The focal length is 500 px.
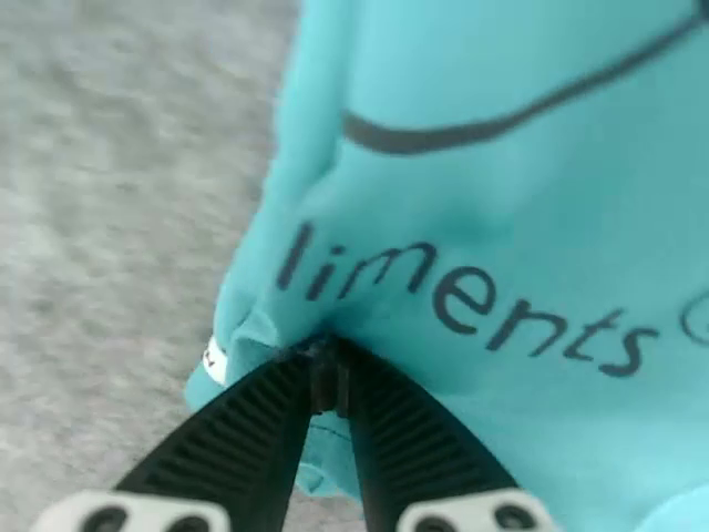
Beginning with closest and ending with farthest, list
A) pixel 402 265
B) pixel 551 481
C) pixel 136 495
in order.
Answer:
pixel 136 495 < pixel 402 265 < pixel 551 481

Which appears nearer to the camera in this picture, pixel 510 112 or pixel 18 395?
pixel 510 112

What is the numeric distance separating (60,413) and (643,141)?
0.557ft

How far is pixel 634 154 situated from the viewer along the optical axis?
81 millimetres

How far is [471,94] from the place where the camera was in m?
0.078

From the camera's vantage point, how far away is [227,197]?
0.101 metres

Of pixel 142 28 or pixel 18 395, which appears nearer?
pixel 142 28

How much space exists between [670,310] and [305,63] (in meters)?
0.082

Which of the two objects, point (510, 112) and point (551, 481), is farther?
point (551, 481)

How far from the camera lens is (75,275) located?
0.120 m

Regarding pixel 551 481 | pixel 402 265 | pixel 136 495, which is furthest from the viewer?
pixel 551 481

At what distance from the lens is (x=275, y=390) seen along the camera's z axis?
0.344 ft

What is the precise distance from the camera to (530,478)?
0.133 metres

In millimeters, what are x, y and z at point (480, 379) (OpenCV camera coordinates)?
(27, 26, 116)

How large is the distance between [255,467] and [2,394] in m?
0.113

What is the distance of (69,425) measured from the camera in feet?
0.516

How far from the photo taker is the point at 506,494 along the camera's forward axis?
0.253ft

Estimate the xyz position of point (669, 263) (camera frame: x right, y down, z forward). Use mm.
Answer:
(55, -1, 91)

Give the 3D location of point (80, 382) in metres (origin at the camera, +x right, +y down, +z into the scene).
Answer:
(-0.082, 0.033, 0.144)

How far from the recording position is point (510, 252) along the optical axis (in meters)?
0.095

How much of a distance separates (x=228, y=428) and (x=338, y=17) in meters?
0.074

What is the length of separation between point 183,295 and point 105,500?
0.054m
